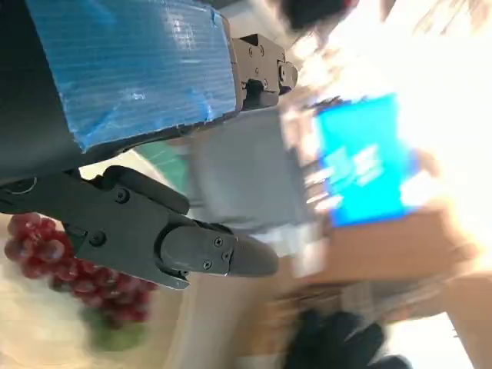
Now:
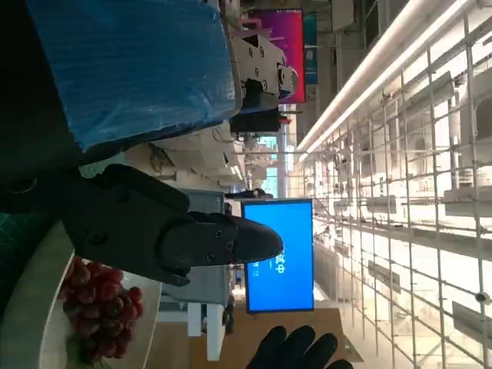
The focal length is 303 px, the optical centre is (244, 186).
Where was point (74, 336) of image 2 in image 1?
[87, 308]
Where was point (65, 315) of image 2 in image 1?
[65, 290]
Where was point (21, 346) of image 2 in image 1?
out of view
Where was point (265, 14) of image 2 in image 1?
out of view
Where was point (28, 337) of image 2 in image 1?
out of view
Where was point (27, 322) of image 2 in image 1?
out of view
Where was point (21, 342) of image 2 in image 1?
out of view
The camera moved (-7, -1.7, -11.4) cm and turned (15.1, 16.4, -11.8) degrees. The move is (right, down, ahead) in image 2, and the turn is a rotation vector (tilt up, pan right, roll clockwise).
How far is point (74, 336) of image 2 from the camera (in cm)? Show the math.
Same point in image 1: (87, 308)
Lens distortion: small
Without the rotation = (87, 308) rotated by (-15.1, -16.4, 11.8) degrees = (-136, 401)
Parallax in x = -136 − 74 = -210 px
Pixels from centre = -136 − 244 = -380 px
Depth = (focal length × move right − pixels from centre × move ahead) / parallax = (303 × (-7) − (-380) × (-11.4)) / (-210) = (-2121 − 4332) / (-210) = -6453 / (-210) = 30.7 cm
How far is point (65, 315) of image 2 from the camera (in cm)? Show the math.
Same point in image 1: (65, 290)
Lens distortion: small
Without the rotation = (65, 290) rotated by (-15.1, -16.4, 11.8) degrees = (-163, 369)
Parallax in x = -163 − 65 = -228 px
Pixels from centre = -163 − 244 = -407 px
Depth = (focal length × move right − pixels from centre × move ahead) / parallax = (303 × (-7) − (-407) × (-11.4)) / (-228) = (-2121 − 4639.8) / (-228) = -6760.8 / (-228) = 29.7 cm
